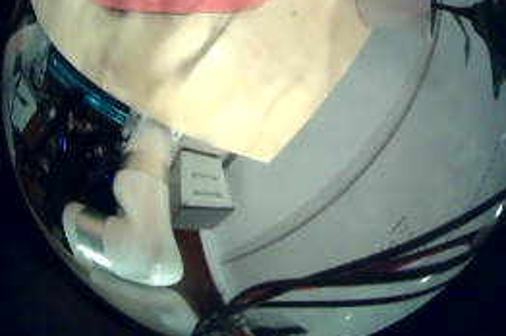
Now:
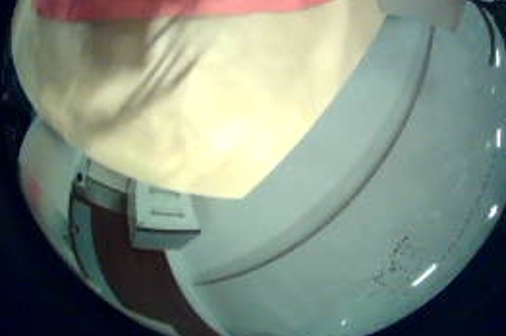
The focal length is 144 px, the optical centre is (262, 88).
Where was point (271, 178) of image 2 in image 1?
[292, 160]
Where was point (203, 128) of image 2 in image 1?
[248, 115]
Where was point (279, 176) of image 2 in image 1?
[298, 158]
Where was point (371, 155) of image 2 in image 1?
[374, 141]
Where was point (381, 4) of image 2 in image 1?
[365, 22]
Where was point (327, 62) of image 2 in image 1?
[315, 75]
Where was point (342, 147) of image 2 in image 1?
[350, 134]
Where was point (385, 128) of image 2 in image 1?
[387, 118]
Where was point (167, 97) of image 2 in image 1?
[233, 102]
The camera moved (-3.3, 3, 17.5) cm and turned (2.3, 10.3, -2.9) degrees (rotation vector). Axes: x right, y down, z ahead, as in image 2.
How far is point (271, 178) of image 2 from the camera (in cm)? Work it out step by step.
Match in image 1: (292, 160)
Lens distortion: too large to triangulate
Estimated depth ≈ 68.0 cm
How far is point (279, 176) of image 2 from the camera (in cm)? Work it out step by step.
Match in image 1: (298, 158)
Lens distortion: too large to triangulate
Estimated depth ≈ 66.7 cm
